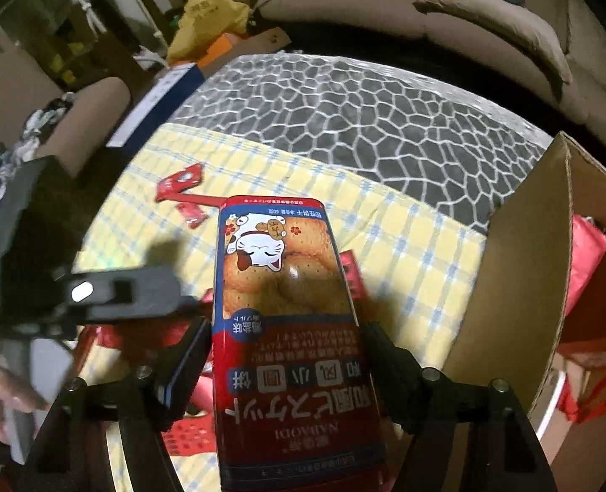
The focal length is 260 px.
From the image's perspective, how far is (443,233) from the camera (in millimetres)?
230

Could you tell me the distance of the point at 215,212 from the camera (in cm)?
27.5

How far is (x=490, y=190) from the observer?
0.239 metres

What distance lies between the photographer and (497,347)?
11.4 cm

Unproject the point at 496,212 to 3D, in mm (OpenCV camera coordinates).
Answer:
(202, -36, 213)

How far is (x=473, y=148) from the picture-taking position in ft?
0.857

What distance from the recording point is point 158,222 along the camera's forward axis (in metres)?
0.284

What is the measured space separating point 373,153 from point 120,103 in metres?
0.806

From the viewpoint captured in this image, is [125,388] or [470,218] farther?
[470,218]

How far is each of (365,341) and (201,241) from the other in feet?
0.706

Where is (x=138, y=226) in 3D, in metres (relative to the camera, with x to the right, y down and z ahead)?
(-0.212, -0.026, 0.287)

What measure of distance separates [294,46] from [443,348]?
43.72 inches

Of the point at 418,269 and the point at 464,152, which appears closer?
the point at 418,269

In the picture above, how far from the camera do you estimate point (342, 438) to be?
7.5 cm

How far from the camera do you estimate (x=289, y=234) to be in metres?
0.130

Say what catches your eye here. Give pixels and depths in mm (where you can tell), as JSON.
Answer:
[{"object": "grey patterned rug", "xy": [356, 111], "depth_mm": 302}, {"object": "beige sofa", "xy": [459, 23]}, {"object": "open cardboard box", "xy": [515, 268]}, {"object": "yellow checked tablecloth", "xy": [398, 233], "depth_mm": 236}]

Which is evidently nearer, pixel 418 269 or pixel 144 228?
pixel 418 269

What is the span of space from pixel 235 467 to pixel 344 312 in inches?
3.09
